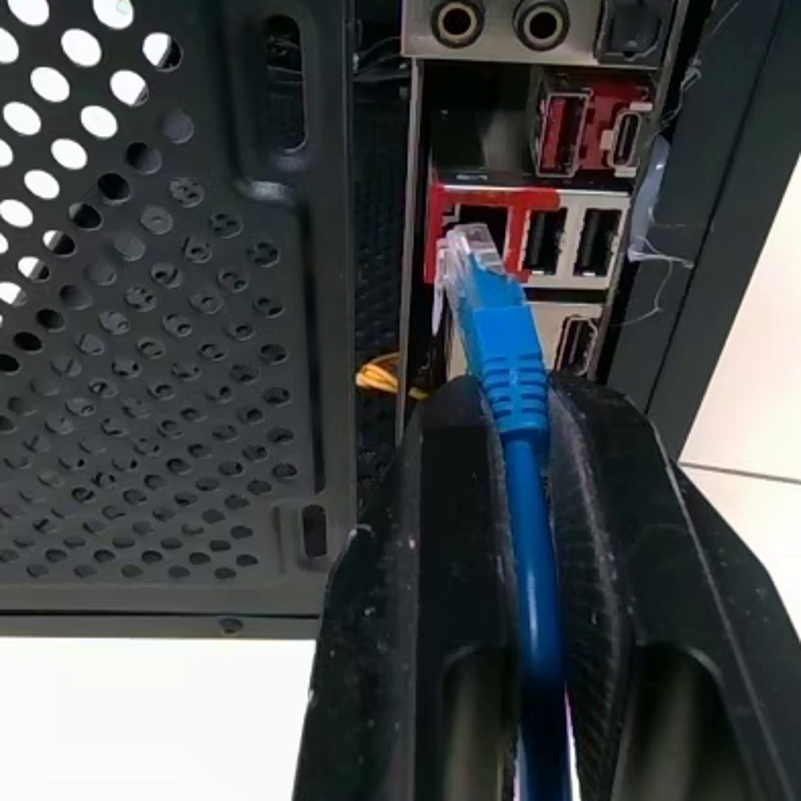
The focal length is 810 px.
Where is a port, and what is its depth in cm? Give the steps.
Location: (600, 225)
Opposite edges: (589, 276), (604, 210)
Span in pixels = √((604 - 589)² + (276 - 210)²) = 68 px
True span ≈ 1.2 cm
Distance from the camera = focal length × true span / span in pixels = 810 × 1.2 / 68 = 14.3 cm
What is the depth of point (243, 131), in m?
0.12
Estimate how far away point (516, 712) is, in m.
0.06
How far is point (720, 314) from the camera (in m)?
0.14
